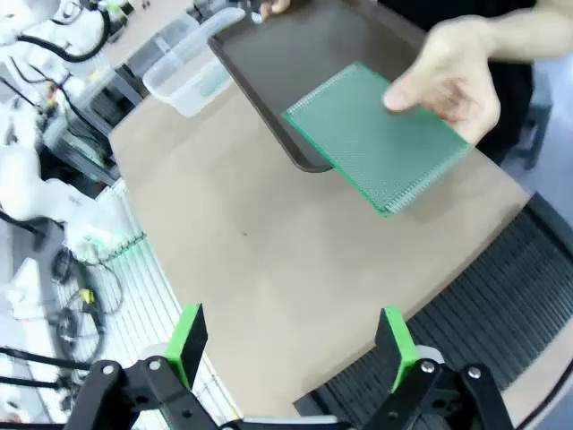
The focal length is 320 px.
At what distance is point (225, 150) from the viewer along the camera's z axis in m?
0.683

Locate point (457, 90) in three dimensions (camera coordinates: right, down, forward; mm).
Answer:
(147, -115, 234)

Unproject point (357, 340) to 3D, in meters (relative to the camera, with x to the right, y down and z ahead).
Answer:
(0.105, 0.175, 0.453)

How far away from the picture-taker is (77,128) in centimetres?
161.7

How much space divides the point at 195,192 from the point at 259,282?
0.256 meters

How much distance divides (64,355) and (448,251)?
108.3 cm

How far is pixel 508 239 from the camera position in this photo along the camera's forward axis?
1.326 feet

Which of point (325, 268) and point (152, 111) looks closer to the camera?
point (325, 268)

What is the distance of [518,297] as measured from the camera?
1.211 ft

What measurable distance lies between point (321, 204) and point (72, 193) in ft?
2.352

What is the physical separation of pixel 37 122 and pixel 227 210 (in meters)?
1.766

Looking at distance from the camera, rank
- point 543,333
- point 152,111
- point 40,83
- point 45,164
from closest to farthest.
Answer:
point 543,333 → point 152,111 → point 40,83 → point 45,164

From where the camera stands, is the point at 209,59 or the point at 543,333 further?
the point at 209,59

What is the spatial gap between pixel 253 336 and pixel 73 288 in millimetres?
732

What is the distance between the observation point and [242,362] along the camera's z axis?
50.0 cm

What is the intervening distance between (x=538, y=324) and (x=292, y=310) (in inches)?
15.17

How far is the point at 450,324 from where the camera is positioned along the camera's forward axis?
39.4 cm

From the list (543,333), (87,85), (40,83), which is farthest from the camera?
(40,83)

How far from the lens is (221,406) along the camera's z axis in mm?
610

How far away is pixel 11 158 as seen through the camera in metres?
0.610

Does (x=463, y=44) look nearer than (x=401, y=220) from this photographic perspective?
Yes

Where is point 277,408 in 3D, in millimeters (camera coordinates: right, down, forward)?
(-14, 290, 451)

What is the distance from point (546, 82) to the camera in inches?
36.65
